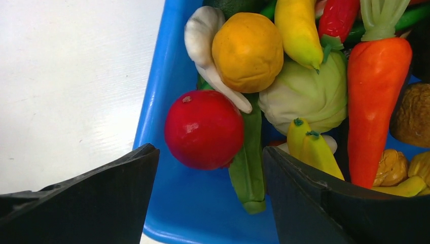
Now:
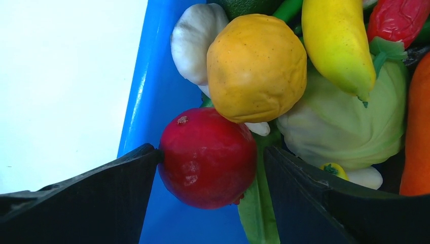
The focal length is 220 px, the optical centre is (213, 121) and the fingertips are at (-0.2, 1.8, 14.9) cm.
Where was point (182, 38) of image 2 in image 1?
[195, 28]
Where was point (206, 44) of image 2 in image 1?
[211, 36]
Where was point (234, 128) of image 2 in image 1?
[228, 104]
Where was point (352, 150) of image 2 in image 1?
[314, 113]
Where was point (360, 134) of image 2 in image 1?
[318, 99]
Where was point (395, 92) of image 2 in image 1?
[339, 71]
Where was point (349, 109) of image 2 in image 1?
[310, 81]
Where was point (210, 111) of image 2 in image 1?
[208, 91]
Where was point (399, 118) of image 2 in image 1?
[343, 91]
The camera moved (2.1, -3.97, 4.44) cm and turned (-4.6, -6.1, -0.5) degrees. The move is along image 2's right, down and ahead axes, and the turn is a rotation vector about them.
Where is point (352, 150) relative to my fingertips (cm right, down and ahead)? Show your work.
In image 1: (314, 113)
Lens distortion: small
With the camera's turn undone = (314, 113) rotated by (4.6, 6.1, 0.5) degrees = (345, 95)
Parallax in y = 95 - 150 = -55 px
Pixels from centre = 95 - 121 = -26 px
Depth = (focal length * move down - pixels from centre * move ahead) / parallax = (220 * (-3.97) - (-26) * 4.44) / (-55) = (-873.4 - (-115.44)) / (-55) = -757.96 / (-55) = 13.8 cm
Right of the camera ~ 8.9 cm
Down from the camera ~ 1.8 cm
Offset = (right, down, depth) - fingertips = (8.9, 1.8, 13.8) - (-0.2, 1.8, 14.9) = (9.1, 0.0, -1.1) cm
Between the fingers? no
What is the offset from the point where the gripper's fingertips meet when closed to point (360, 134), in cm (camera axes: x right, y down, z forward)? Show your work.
In image 1: (318, 99)
Lens distortion: small
With the camera's turn undone = (318, 99) rotated by (4.6, 6.1, 0.5) degrees = (350, 80)
Parallax in y = 80 - 134 = -54 px
Pixels from centre = 80 - 121 = -41 px
Depth = (focal length * move down - pixels from centre * move ahead) / parallax = (220 * (-3.97) - (-41) * 4.44) / (-54) = (-873.4 - (-182.04)) / (-54) = -691.36 / (-54) = 12.8 cm
Right of the camera ~ 8.7 cm
Down from the camera ~ 0.8 cm
Offset = (right, down, depth) - fingertips = (8.7, 0.8, 12.8) - (-0.2, 1.8, 14.9) = (8.9, -1.0, -2.1) cm
Between the fingers? no
